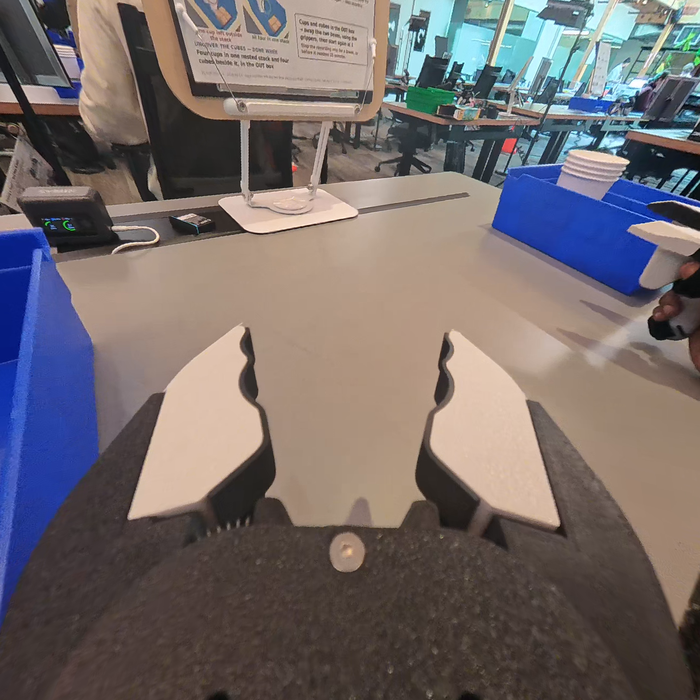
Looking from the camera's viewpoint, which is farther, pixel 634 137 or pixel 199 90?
pixel 634 137

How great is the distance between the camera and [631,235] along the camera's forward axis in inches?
16.18

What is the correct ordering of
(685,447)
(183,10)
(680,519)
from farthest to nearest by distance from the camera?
(183,10) > (685,447) > (680,519)

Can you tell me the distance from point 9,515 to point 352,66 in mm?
603

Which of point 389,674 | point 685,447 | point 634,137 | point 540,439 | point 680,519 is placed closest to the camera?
point 389,674

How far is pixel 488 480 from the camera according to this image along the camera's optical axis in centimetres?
6.5

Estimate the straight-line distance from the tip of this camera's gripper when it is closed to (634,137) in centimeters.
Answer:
195.8

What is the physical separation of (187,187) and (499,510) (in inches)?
49.43

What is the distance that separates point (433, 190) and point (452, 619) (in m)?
0.837

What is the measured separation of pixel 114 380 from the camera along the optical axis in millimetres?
250

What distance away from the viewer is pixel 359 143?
4366 mm

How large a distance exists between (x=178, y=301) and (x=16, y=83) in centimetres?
111.2

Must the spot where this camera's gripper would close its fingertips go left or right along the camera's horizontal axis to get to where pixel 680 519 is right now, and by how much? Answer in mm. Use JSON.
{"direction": "right", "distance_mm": 241}

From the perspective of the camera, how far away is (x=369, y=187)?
695mm

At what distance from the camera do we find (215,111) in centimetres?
37.3

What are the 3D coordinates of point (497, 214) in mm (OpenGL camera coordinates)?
(287, 264, -572)

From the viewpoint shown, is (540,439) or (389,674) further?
(540,439)

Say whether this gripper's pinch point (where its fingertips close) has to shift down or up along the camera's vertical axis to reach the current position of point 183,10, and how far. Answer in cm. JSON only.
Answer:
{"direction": "up", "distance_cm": 35.1}

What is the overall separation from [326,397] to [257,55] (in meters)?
0.436

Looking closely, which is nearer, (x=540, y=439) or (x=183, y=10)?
(x=540, y=439)

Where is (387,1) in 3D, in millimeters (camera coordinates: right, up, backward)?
(55, 514, -434)

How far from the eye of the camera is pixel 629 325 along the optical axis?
388 mm

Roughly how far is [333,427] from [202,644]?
20.1cm

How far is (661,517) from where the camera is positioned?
0.213 m

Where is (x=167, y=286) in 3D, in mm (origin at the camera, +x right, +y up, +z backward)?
(-217, 76, -350)

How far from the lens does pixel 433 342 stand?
1.068 feet

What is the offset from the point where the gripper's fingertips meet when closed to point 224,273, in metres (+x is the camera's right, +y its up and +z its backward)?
(-0.162, 0.089, -0.237)
